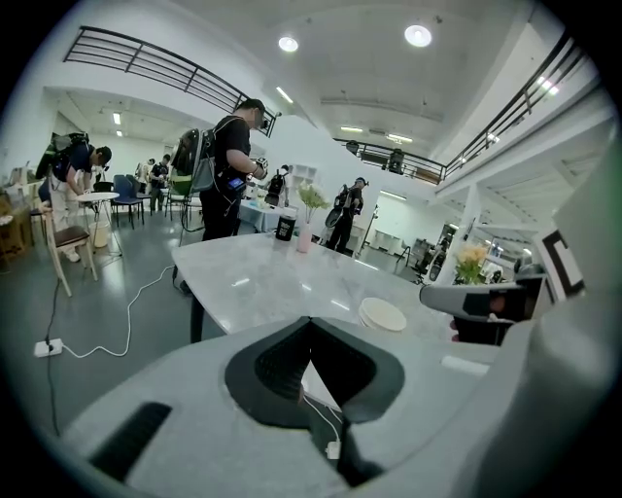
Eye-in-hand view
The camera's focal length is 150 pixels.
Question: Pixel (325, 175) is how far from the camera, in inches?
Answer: 148.3 in

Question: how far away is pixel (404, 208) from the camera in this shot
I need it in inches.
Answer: 187.8 in

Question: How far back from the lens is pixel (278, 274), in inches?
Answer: 16.2 in

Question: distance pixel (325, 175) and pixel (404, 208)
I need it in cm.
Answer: 324.3 cm

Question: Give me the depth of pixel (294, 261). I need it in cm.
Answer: 53.6 cm

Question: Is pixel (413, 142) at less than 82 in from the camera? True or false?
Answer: False

